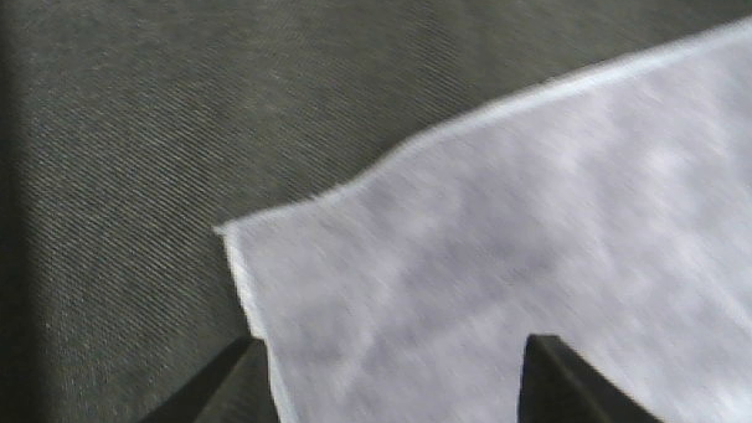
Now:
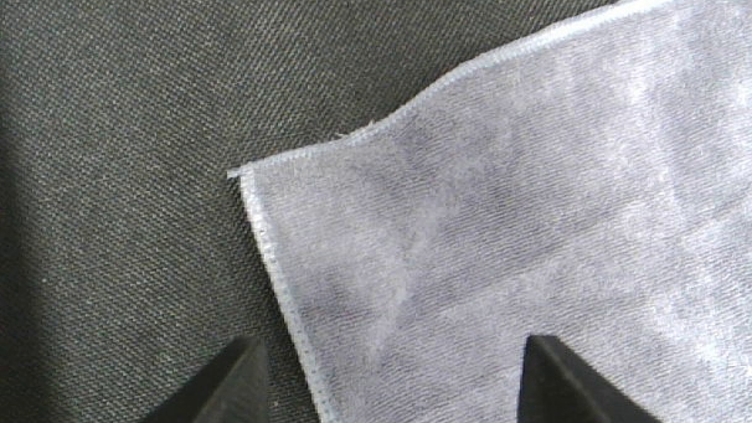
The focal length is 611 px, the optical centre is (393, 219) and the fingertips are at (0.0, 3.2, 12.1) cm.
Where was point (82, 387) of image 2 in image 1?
out of view
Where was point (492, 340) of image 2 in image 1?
[448, 381]
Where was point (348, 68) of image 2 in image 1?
[322, 140]
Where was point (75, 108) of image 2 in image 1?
[84, 174]
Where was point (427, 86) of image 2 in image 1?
[389, 155]
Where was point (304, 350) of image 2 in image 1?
[278, 392]
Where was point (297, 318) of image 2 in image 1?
[272, 360]
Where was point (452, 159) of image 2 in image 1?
[411, 218]
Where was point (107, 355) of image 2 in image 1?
[100, 395]
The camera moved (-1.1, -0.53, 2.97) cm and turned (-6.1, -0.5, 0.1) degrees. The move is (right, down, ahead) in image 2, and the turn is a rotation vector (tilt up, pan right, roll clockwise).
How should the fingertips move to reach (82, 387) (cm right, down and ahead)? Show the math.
Match in image 1: out of view, so can't triangulate
Estimated depth: about 20.5 cm
Right of the camera = (x - centre x) * depth / focal length = (82 - 393) * 20.5 / 611 = -10.4 cm
Down from the camera = (y - centre y) * depth / focal length = (387 - 219) * 20.5 / 611 = 5.6 cm
From the fingertips = (right, down, depth) - fingertips = (-10.4, 5.6, 20.5) - (0.0, 3.2, 12.1) = (-10.4, 2.4, 8.4) cm
Between the fingers? no
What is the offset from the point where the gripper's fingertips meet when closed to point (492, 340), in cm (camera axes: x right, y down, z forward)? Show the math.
Match in image 1: (448, 381)
Lens distortion: small
Corrected for the turn = (448, 381) rotated by (6.1, 0.5, -0.1) degrees = (452, 313)
Disparity in x = 452 - 492 = -40 px
Pixels from centre = 452 - 393 = 59 px
Depth = (focal length * move right - pixels from centre * move ahead) / disparity = (611 * (-1.1) - 59 * 2.97) / (-40) = (-672.1 - 175.23) / (-40) = -847.33 / (-40) = 21.2 cm
Right of the camera = (x - centre x) * depth / focal length = (492 - 393) * 21.2 / 611 = 3.4 cm
Down from the camera = (y - centre y) * depth / focal length = (340 - 219) * 21.2 / 611 = 4.2 cm
From the fingertips = (right, down, depth) - fingertips = (3.4, 4.2, 21.2) - (0.0, 3.2, 12.1) = (3.4, 1.0, 9.1) cm
Between the fingers? no
